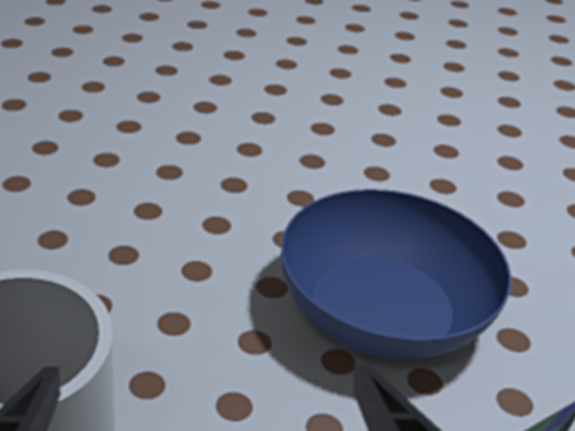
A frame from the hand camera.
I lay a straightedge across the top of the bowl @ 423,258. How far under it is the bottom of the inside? 3.5 centimetres
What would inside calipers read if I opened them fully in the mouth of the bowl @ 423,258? 12.1 centimetres
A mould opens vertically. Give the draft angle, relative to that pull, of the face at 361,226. 36 degrees
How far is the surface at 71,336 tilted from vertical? 1 degree
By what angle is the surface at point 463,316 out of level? 42 degrees
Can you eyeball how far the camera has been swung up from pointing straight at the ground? 53 degrees
